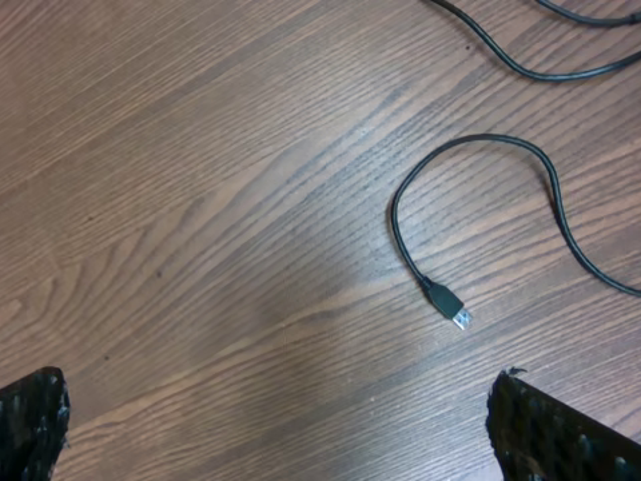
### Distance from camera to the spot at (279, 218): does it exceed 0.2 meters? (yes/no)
yes

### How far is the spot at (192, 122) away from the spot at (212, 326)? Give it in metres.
about 0.170 meters

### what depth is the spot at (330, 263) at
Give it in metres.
about 0.343 meters

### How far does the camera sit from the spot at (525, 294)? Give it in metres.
about 0.334 meters

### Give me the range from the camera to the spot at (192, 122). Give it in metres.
about 0.354 meters

